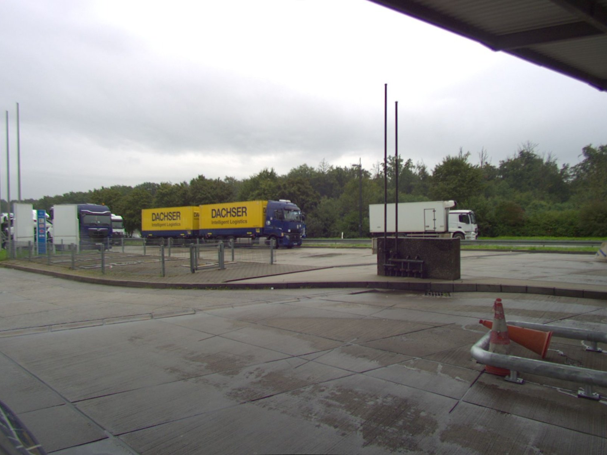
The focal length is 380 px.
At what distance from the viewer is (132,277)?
1145 centimetres

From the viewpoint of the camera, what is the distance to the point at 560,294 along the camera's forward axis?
8082 millimetres

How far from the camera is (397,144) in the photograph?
10238 mm

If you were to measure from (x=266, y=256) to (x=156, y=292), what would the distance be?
576 cm

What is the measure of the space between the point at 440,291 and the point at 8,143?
101 ft

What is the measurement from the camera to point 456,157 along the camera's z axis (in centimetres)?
4469

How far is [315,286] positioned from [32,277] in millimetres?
10684

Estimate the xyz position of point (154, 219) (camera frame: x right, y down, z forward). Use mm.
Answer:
(-15406, -800, 39225)

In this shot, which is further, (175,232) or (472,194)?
(472,194)

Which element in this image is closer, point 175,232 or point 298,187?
point 175,232

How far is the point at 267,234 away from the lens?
31.3 m

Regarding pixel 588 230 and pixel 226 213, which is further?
pixel 588 230

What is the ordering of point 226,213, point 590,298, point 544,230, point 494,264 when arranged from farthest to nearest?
point 544,230 > point 226,213 > point 494,264 > point 590,298

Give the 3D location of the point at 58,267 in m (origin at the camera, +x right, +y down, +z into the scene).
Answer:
(-9.50, 1.52, 14.66)

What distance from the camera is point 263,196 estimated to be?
53.2 metres

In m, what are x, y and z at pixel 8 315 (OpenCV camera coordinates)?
(-5.34, 1.55, 6.85)

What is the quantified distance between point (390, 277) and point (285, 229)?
20281 millimetres

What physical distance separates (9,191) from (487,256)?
31677 millimetres

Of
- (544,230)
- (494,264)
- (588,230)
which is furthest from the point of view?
(544,230)

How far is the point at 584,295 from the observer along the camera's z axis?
7835 mm

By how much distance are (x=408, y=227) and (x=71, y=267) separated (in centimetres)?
2964

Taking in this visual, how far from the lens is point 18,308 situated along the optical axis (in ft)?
25.0

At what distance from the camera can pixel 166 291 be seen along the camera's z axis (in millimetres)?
9613
